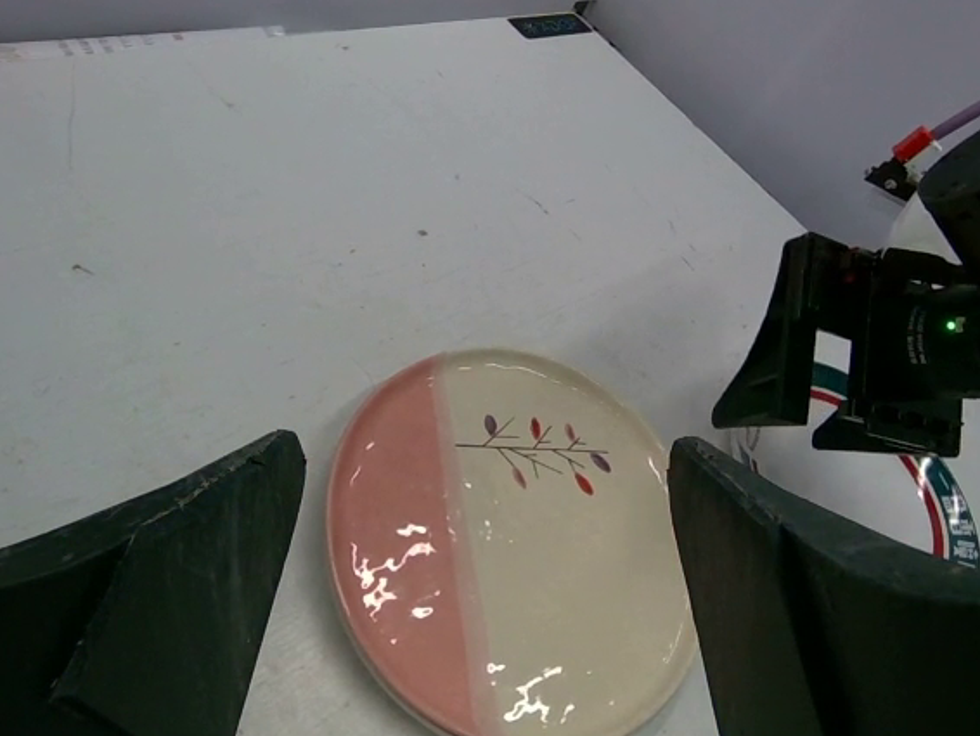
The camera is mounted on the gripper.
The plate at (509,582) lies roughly 19.9 centimeters from the fingertips.
